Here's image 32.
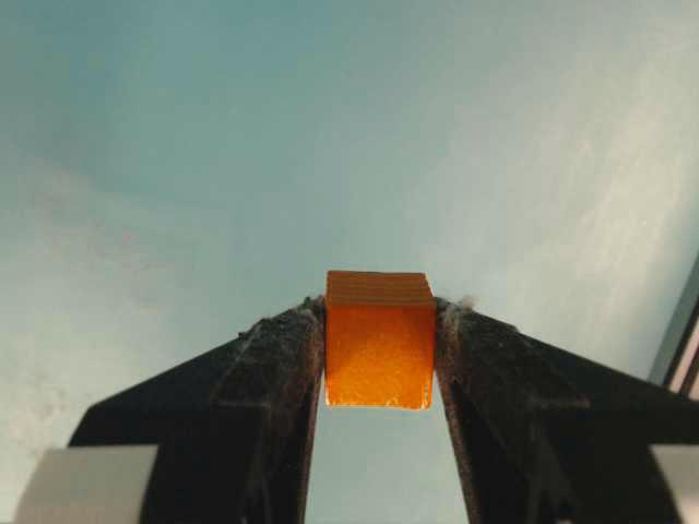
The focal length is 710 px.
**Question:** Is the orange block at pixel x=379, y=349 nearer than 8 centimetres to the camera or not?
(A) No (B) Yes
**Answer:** A

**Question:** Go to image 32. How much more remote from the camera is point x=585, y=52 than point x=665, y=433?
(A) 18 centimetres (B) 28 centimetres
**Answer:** B

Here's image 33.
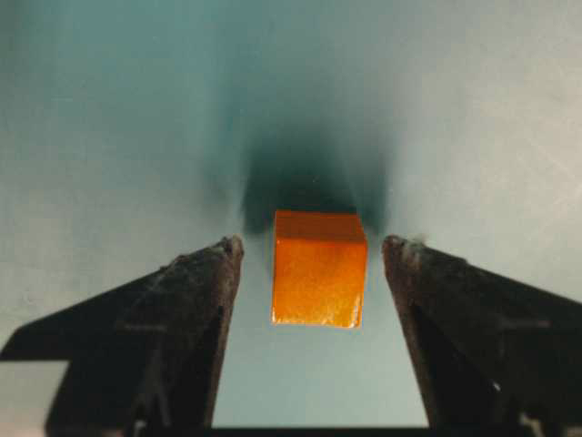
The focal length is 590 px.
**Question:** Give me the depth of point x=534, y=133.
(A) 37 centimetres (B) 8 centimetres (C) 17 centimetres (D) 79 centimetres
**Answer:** C

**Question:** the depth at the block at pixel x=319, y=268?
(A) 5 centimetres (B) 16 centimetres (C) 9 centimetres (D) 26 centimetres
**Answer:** B

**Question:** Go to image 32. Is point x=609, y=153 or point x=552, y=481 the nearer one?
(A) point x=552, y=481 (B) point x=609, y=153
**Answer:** A

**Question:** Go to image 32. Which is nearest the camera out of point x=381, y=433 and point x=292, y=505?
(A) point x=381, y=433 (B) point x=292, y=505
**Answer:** B

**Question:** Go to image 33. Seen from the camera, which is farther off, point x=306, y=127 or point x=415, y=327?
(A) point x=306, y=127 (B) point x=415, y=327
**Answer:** A

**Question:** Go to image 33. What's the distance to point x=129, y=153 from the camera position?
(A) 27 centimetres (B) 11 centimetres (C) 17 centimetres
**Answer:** C

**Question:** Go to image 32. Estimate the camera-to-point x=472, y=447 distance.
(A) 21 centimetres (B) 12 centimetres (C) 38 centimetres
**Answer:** B

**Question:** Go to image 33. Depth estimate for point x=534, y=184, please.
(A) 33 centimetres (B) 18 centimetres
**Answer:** B

